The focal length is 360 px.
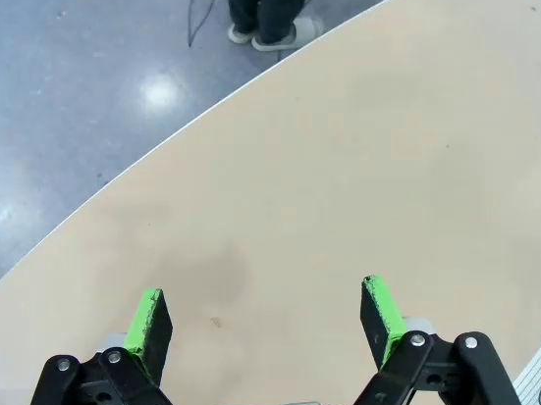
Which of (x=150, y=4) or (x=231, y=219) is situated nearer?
(x=231, y=219)

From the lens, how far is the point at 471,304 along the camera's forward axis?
1.338 ft

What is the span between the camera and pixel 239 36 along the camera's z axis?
1268 millimetres

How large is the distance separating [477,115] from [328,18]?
1139mm

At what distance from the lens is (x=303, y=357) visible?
0.38 metres

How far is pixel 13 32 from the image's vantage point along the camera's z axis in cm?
117.9

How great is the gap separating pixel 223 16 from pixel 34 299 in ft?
4.23

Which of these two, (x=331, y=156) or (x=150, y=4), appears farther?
(x=150, y=4)

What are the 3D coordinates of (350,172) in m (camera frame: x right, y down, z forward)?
(0.090, -0.035, 0.397)

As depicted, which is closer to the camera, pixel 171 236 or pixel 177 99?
pixel 171 236

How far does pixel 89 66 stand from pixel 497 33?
136.5cm

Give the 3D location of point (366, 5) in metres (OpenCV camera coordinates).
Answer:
(0.424, -0.878, 1.377)

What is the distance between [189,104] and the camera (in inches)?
49.80

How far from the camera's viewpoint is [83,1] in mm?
1226

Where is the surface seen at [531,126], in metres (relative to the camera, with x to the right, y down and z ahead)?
(0.402, -0.117, 0.435)

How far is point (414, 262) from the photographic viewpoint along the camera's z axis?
400mm

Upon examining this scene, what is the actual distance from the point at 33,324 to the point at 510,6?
0.85m

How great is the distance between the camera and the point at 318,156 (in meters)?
0.39

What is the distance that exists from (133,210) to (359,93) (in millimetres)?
292

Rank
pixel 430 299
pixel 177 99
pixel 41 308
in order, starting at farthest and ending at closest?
pixel 177 99
pixel 430 299
pixel 41 308

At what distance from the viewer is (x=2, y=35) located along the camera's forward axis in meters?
1.17

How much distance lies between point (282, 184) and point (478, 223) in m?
0.27

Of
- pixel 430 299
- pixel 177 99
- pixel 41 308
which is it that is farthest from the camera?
pixel 177 99
